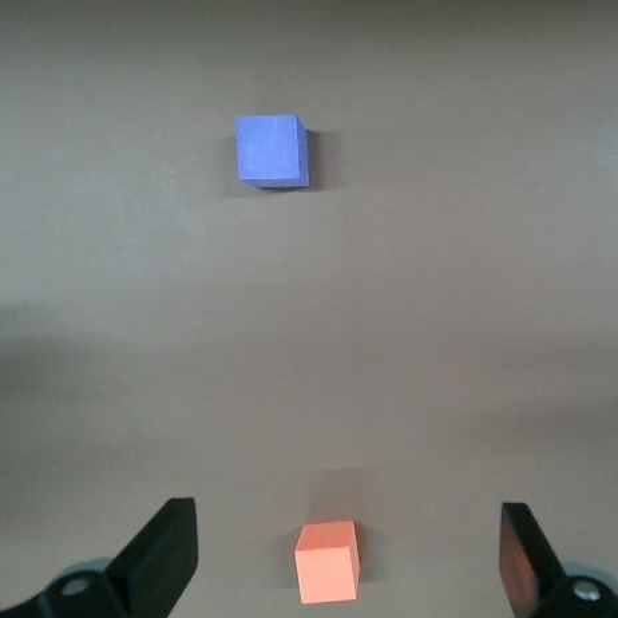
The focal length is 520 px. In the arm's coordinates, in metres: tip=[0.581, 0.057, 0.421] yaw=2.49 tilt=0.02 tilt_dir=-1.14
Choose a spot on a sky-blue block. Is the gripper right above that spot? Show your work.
Sky-blue block: pixel (269, 141)
Spot straight below the gripper: (380, 336)
Gap right in the picture ≈ -0.102 m
Gap up in the picture ≈ 0.200 m
Picture right, in the arm's axes = (cos(yaw), sin(yaw)) = (cos(2.49), sin(2.49)) = (-0.795, 0.606)
Picture up, in the arm's axes = (-sin(yaw), cos(yaw)) = (-0.606, -0.795)
Move = gap right · picture right + gap up · picture up = -0.102 · (-0.795, 0.606) + 0.200 · (-0.606, -0.795) = (-0.040, -0.221) m
Goal = tip + move = (0.581, 0.057) + (-0.040, -0.221) = (0.541, -0.164) m
Length of the move = √((-0.040)² + (-0.221)²) = 0.225 m
Lined up (within 0.02 m)? 0.225 ≥ 0.02, so no
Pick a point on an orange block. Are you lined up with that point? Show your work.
Orange block: pixel (325, 551)
Spot straight below the gripper: (380, 336)
Gap right in the picture ≈ -0.063 m
Gap up in the picture ≈ -0.231 m
Picture right, in the arm's axes = (cos(yaw), sin(yaw)) = (cos(2.49), sin(2.49)) = (-0.795, 0.606)
Picture up, in the arm's axes = (-sin(yaw), cos(yaw)) = (-0.606, -0.795)
Move = gap right · picture right + gap up · picture up = -0.063 · (-0.795, 0.606) + (-0.231) · (-0.606, -0.795) = (0.190, 0.145) m
Goal = tip + move = (0.581, 0.057) + (0.190, 0.145) = (0.771, 0.202) m
Length of the move = √(0.190² + 0.145²) = 0.239 m
Lined up (within 0.02 m)? 0.239 ≥ 0.02, so no
